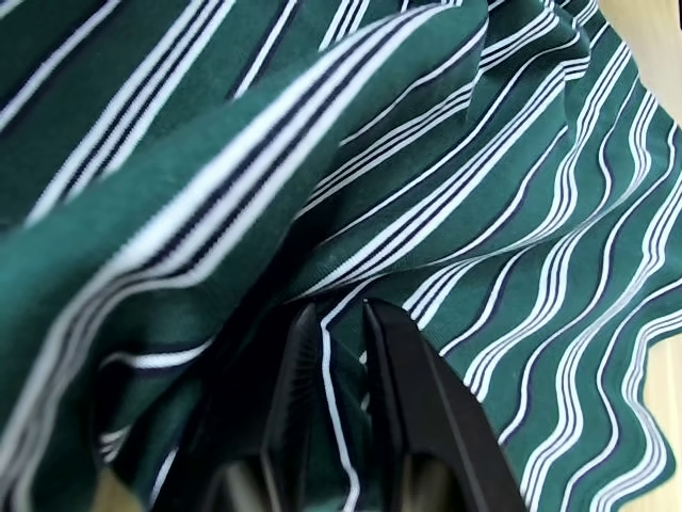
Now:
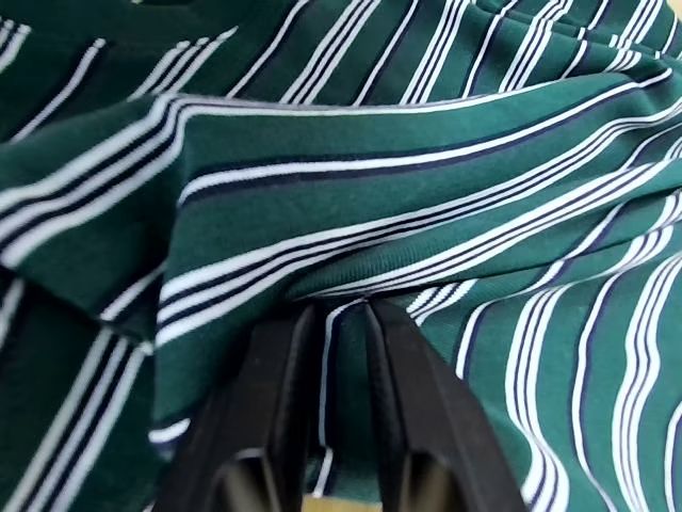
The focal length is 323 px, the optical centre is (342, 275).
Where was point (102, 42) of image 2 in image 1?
out of view
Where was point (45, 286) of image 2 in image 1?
moved
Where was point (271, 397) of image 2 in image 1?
on the gripper
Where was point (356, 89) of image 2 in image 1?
out of view
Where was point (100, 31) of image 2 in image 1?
out of view
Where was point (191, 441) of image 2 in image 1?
on the gripper
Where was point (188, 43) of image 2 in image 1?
out of view
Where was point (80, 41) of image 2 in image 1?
out of view
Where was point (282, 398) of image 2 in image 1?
on the gripper
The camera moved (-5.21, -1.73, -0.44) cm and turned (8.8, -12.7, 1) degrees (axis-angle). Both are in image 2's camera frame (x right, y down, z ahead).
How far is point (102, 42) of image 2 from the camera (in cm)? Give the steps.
Match in image 1: out of view, so can't triangulate
Estimated depth ~ 10.1 cm
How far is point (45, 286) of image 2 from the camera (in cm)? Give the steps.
Match in image 1: it moved, so can't triangulate
Estimated depth ~ 7.2 cm
